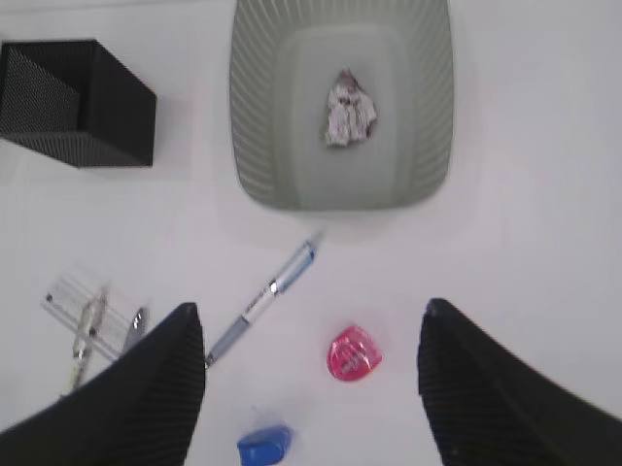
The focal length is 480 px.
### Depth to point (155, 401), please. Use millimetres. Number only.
86

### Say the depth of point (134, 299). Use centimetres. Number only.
41.8

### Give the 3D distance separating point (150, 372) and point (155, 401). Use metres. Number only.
0.006

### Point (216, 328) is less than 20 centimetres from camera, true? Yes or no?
No.

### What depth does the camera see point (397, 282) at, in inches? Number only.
15.8

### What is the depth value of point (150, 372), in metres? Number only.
0.085

